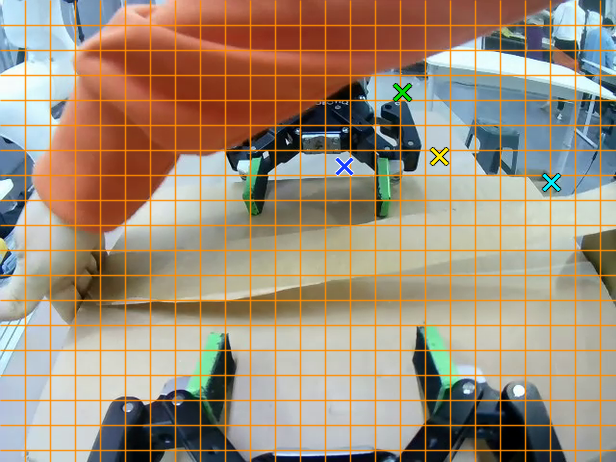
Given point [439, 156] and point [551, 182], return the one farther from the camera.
point [551, 182]
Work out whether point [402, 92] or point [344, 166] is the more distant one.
point [402, 92]
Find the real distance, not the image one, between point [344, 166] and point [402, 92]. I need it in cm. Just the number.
336.4
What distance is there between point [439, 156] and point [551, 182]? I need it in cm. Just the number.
161.7
